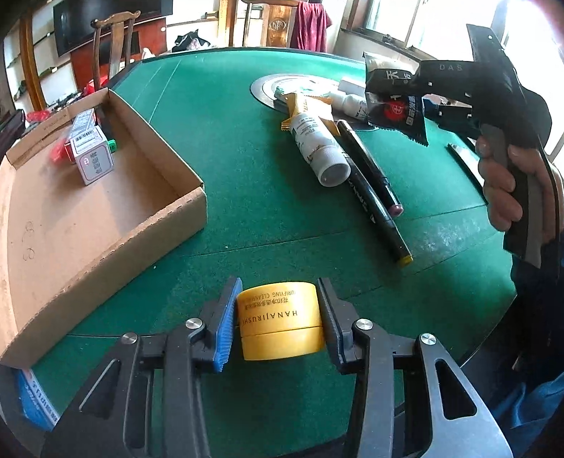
From the viewpoint of this photo, the spot at (110, 259) is 4 inches away.
The distance between the lens and the spot at (304, 80) is 14 inches.
The estimated depth of the spot at (318, 183) from the camera is 8 inches.
Relative to the camera, the spot at (274, 347) sits at a depth of 3 inches.
The z-distance from the camera to the spot at (124, 218) is 6 inches.
Looking through the camera, the spot at (292, 156) is about 8 inches away.
In camera coordinates, the spot at (299, 123) has a depth of 8 inches.
